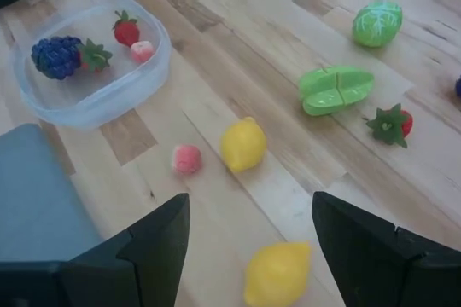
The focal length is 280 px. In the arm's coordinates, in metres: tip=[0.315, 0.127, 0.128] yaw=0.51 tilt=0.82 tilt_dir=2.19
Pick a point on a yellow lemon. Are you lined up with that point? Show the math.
Yellow lemon: pixel (277, 273)
Spot straight below the gripper: (256, 250)
Gap right in the picture: about 0.014 m
Gap up in the picture: about -0.019 m
Picture right, in the arm's axes = (cos(yaw), sin(yaw)) = (cos(0.51), sin(0.51)) = (0.873, 0.488)
Picture up, in the arm's axes = (-sin(yaw), cos(yaw)) = (-0.488, 0.873)
Move = gap right * picture right + gap up * picture up = 0.014 * (0.873, 0.488) + (-0.019) * (-0.488, 0.873) = (0.021, -0.010) m
Goal = tip + move = (0.315, 0.127) + (0.021, -0.010) = (0.336, 0.117) m
Distance to move = sqrt(0.021^2 + (-0.010)^2) = 0.023 m
Lined up (within 0.02 m)? 0.023 >= 0.02, so no
